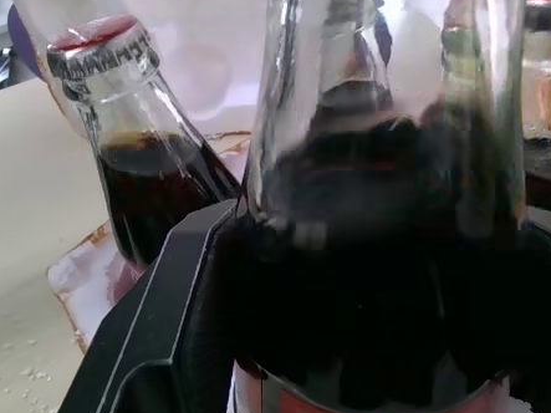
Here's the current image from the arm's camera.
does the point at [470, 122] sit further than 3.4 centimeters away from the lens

Yep.

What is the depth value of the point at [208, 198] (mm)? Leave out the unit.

170

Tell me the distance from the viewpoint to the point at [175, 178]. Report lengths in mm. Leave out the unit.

163

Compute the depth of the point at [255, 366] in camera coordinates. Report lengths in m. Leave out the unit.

0.075

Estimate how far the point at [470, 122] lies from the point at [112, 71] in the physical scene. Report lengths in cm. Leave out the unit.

11.2

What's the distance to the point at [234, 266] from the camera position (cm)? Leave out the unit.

7.4

